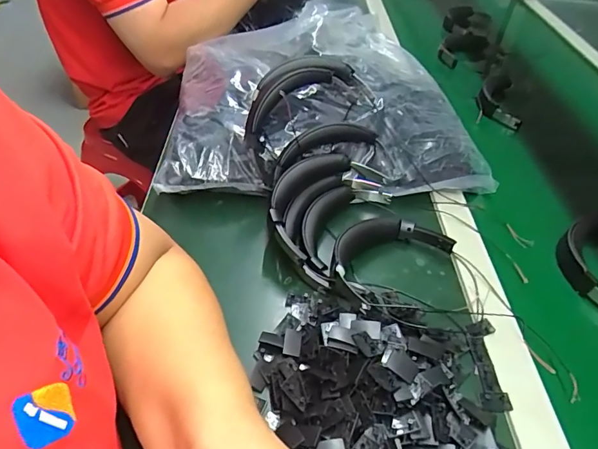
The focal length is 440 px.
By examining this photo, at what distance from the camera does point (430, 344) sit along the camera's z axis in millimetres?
384

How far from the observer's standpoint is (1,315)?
0.584ft

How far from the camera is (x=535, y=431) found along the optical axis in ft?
1.154

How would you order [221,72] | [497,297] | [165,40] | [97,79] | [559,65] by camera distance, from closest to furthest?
1. [497,297]
2. [221,72]
3. [165,40]
4. [97,79]
5. [559,65]

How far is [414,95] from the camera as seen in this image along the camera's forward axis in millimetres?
581

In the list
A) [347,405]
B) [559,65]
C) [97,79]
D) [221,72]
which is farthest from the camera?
[559,65]

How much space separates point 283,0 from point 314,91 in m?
0.544

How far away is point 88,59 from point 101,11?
5.73 inches

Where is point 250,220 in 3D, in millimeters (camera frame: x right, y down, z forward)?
(-56, -4, 522)

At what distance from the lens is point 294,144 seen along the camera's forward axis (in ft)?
1.571

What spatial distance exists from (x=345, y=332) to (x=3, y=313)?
0.261 metres

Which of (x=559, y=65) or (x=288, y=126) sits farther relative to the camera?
(x=559, y=65)

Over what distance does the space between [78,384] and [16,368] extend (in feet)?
0.105

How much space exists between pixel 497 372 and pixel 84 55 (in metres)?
0.885

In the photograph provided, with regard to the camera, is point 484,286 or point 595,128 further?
point 595,128

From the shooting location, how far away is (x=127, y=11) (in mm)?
750

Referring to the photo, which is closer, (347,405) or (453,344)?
(347,405)

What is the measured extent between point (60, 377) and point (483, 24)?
3.819ft

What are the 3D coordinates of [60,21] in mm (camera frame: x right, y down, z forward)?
(-445, -378, 826)

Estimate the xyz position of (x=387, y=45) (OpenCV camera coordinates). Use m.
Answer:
(0.158, -0.318, 0.786)

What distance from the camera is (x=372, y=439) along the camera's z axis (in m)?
0.322

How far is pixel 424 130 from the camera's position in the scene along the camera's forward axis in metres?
0.555

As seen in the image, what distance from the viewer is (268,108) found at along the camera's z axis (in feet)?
1.694
